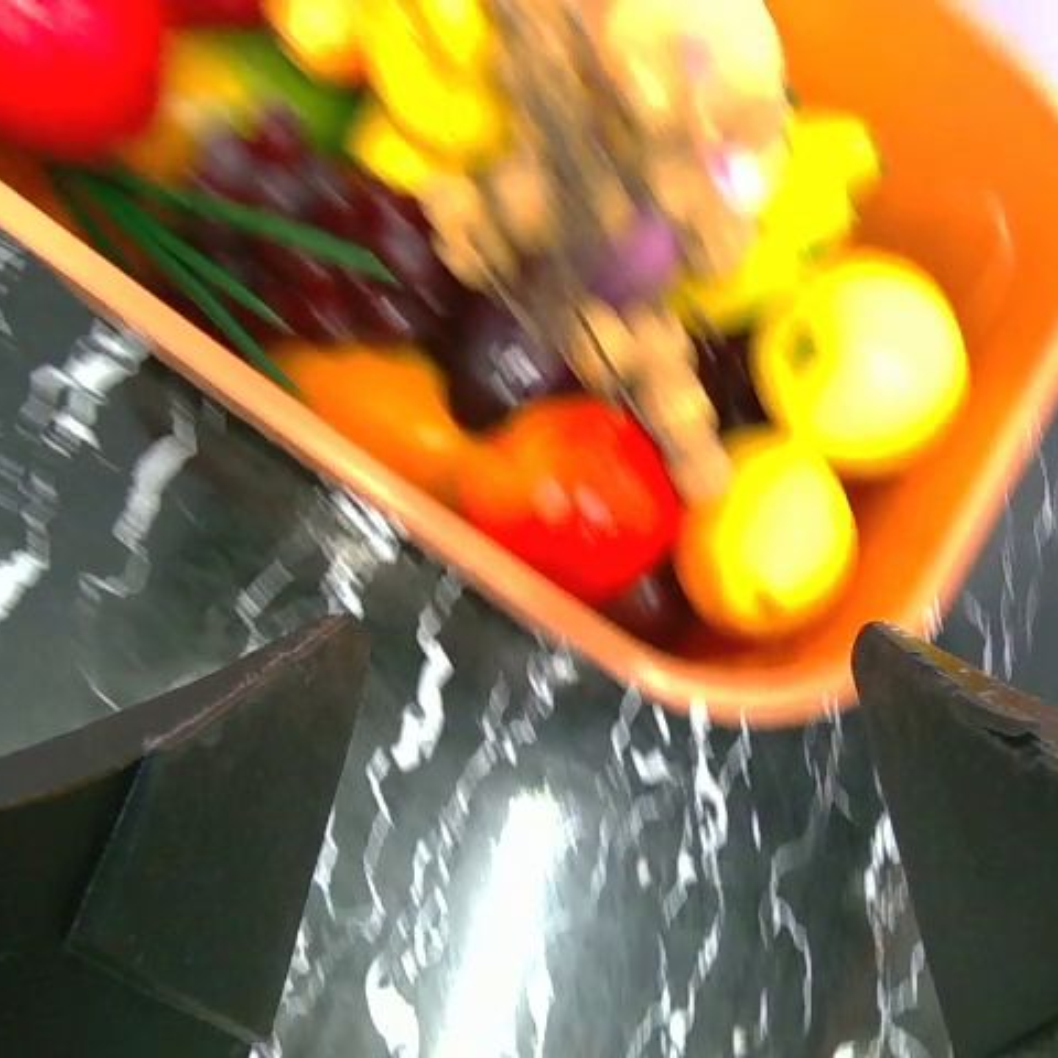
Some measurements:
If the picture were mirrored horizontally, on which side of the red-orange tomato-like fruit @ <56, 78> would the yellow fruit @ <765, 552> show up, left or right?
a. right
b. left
b
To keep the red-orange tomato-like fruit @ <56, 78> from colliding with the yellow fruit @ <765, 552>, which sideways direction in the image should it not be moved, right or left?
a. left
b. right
b
